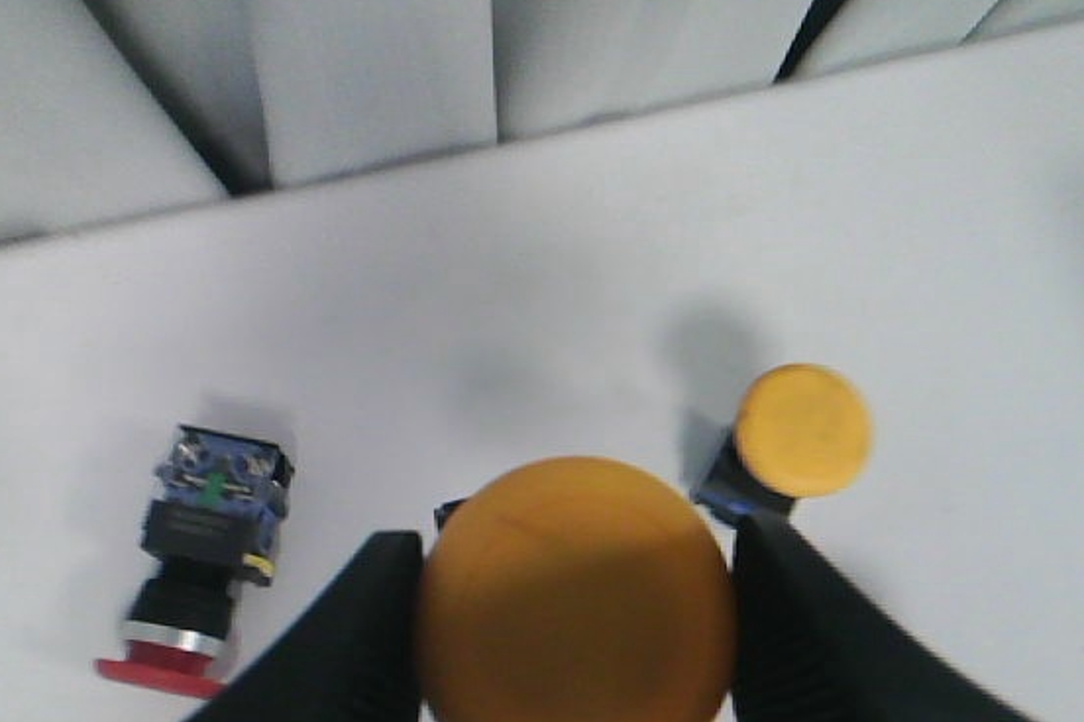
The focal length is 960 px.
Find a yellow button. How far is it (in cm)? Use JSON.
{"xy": [576, 626], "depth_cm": 10.4}
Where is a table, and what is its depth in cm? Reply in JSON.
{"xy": [1037, 261], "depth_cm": 38.6}
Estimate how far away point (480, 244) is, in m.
0.368
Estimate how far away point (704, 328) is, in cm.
36.5
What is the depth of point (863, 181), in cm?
39.0
